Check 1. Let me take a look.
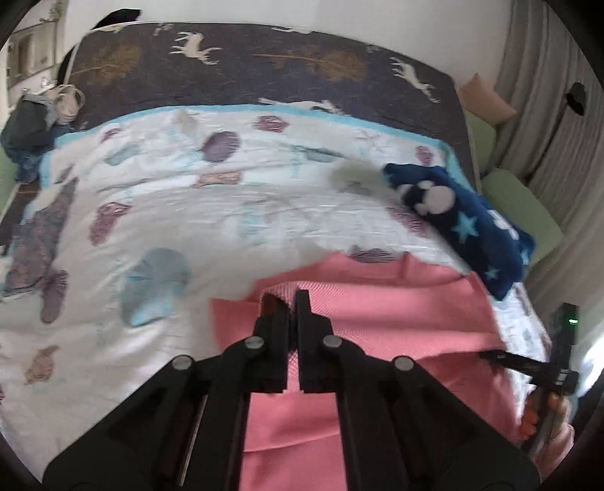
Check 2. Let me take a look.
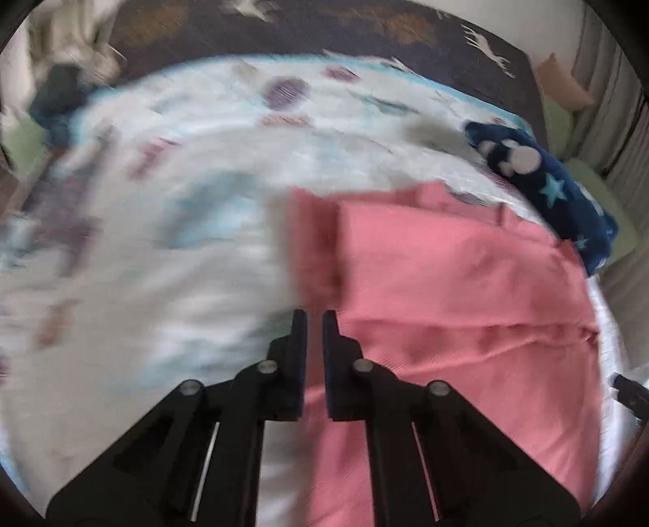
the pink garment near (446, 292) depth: 15.5 cm.
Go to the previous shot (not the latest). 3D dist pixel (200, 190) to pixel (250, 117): 32.0 cm.
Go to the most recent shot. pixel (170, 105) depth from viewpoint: 44.5 cm.
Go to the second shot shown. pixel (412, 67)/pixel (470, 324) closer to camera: Pixel (470, 324).
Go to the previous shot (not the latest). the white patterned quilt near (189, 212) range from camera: 32.6 cm.
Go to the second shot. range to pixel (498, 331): 14.8 cm.
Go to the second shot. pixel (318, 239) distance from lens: 16.3 cm.
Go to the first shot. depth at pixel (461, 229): 33.5 cm.
